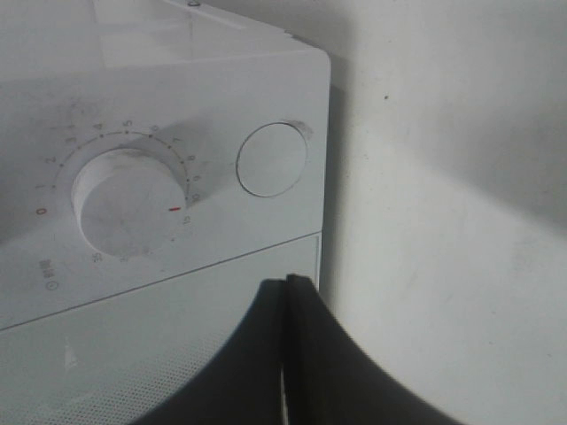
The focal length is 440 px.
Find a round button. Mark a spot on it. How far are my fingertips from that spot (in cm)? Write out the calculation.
Where the fingertips would meet: pixel (284, 310), depth ≈ 12.0 cm
Round button: pixel (271, 158), depth ≈ 19.2 cm
Ahead = object depth − fingertip depth = 19.2 − 12.0 = 7.2 cm
Right of the fingertips ≈ -0.5 cm
Down from the fingertips ≈ -4.7 cm
Distance = √(ahead² + right² + down²) = √(7.2² + (-0.5)² + (-4.7)²) = 8.6 cm
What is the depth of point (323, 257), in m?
0.27
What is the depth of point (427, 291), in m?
0.19
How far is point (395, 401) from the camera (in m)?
0.07
